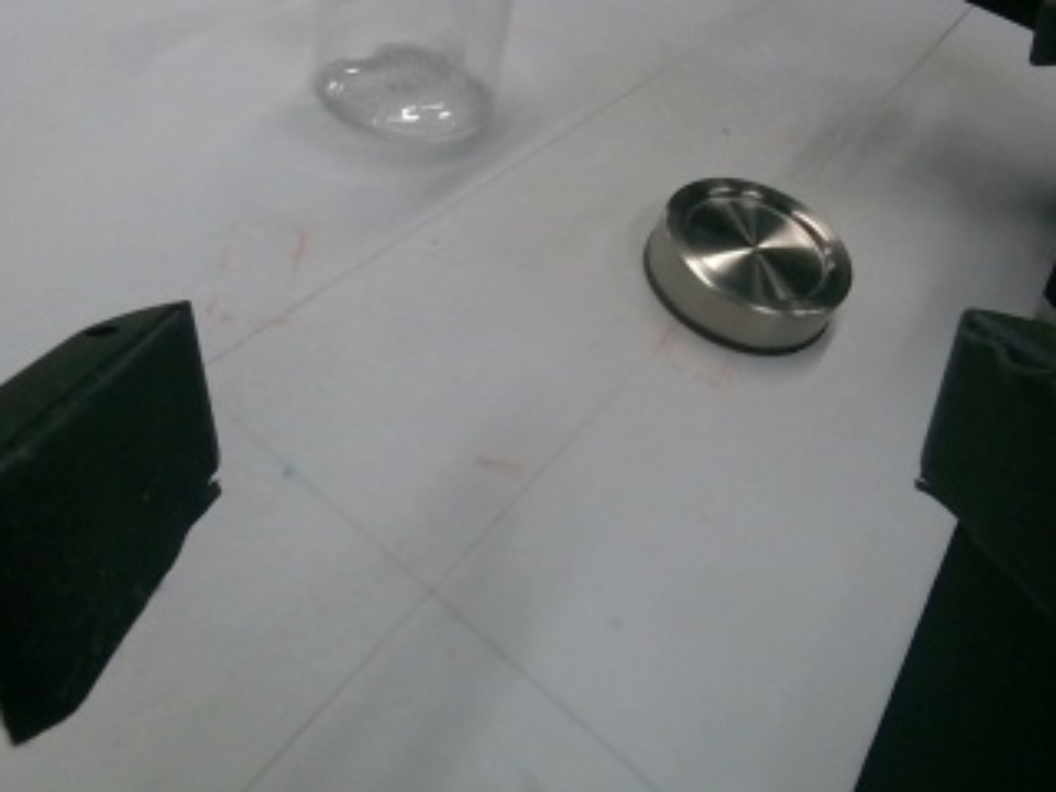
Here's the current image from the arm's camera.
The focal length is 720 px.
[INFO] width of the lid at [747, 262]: 6.7 cm
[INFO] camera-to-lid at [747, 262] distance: 25.0 cm
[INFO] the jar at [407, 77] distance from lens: 27.4 cm
